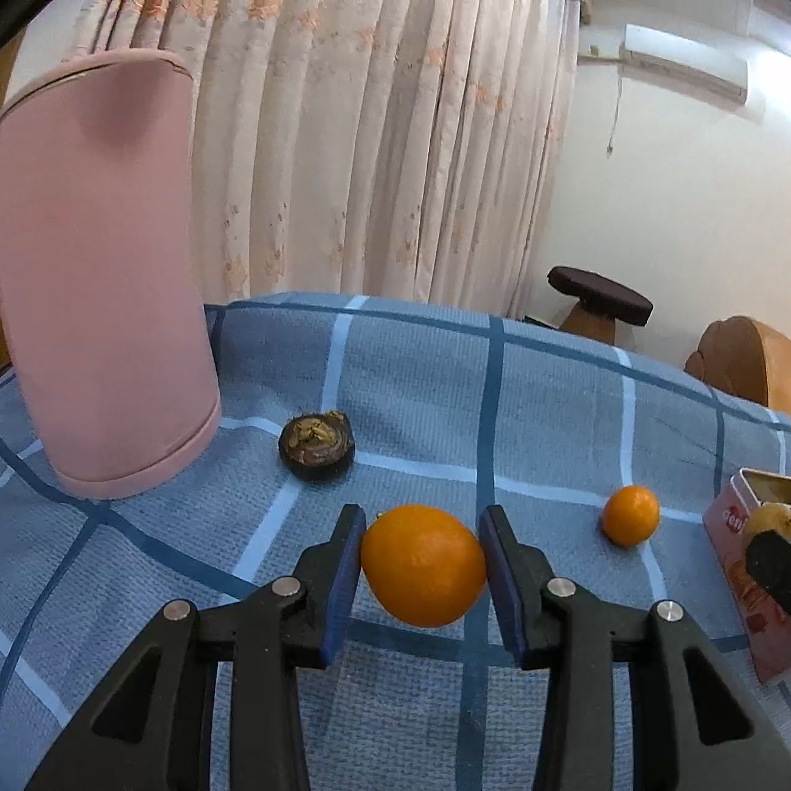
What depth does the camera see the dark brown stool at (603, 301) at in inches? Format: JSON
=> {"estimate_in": 66.9}
